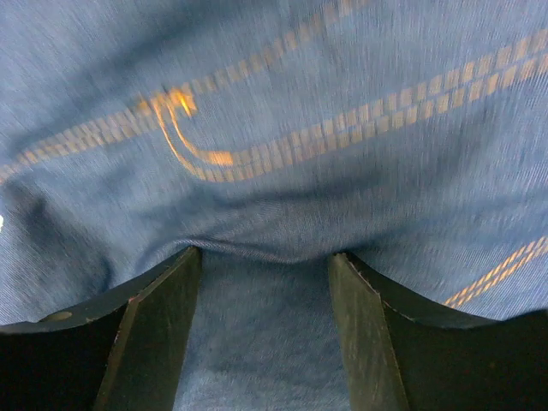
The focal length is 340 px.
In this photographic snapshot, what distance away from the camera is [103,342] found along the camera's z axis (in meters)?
0.066

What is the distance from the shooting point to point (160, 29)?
0.403 ft

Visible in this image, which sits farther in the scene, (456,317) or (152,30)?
(152,30)

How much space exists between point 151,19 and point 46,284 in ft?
0.404

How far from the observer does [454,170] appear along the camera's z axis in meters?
0.122

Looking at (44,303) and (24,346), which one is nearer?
(24,346)

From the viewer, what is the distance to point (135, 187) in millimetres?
151

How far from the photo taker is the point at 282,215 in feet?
0.443

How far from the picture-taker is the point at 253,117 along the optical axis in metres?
0.132

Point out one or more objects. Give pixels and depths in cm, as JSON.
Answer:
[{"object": "denim", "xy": [274, 128], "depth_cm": 13.1}]

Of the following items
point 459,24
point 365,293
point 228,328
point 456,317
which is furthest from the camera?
point 228,328

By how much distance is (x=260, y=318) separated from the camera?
155mm

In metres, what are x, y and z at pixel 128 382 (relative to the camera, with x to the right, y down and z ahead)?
(-0.034, 0.040, 0.077)

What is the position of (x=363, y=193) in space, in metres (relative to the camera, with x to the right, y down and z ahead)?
(0.033, -0.005, 0.129)

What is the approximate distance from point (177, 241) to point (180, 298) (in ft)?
0.127

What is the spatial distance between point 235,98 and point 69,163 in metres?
0.081

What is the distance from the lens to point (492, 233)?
0.128m

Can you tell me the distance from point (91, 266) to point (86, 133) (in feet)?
0.209
